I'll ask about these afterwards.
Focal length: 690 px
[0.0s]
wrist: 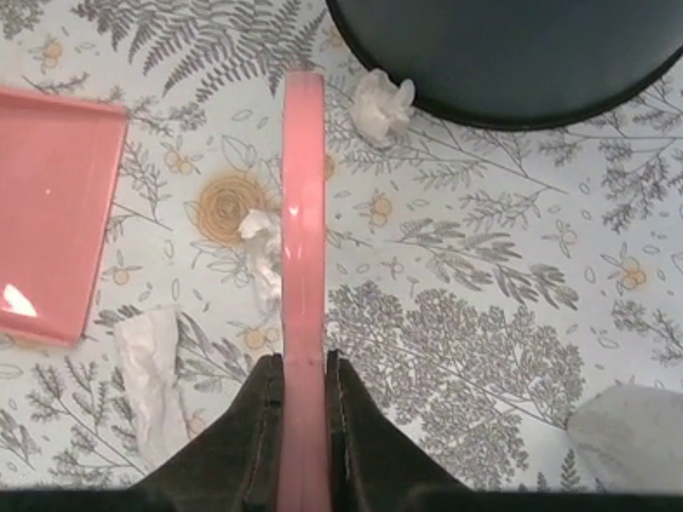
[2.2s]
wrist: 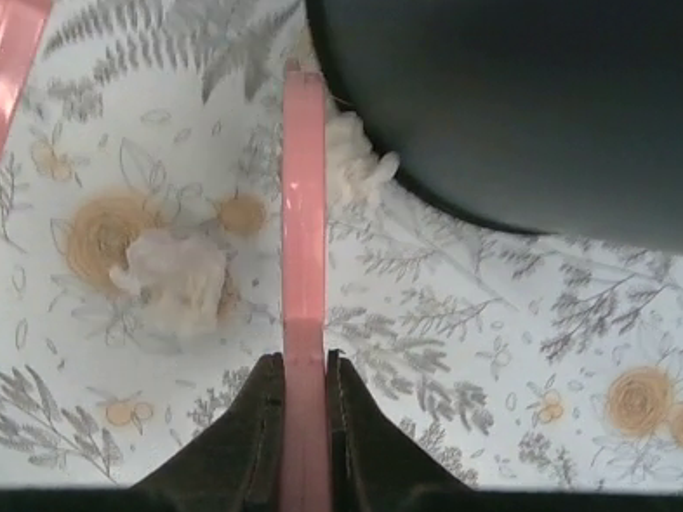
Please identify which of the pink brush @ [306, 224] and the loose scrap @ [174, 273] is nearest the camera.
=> pink brush
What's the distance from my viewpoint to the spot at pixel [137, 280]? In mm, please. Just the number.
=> 299
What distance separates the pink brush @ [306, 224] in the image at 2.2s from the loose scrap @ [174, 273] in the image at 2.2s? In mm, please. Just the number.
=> 169
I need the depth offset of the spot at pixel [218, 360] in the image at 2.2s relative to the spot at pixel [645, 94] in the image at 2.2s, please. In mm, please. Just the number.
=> 176
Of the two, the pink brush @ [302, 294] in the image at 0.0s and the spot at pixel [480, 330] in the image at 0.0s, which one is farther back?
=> spot at pixel [480, 330] in the image at 0.0s
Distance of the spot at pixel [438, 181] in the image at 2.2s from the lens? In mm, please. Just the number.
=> 290
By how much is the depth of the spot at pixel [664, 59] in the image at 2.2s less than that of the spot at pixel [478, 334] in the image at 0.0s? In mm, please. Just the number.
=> 263
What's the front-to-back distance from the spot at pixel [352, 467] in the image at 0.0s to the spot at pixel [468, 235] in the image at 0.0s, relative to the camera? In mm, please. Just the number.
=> 308
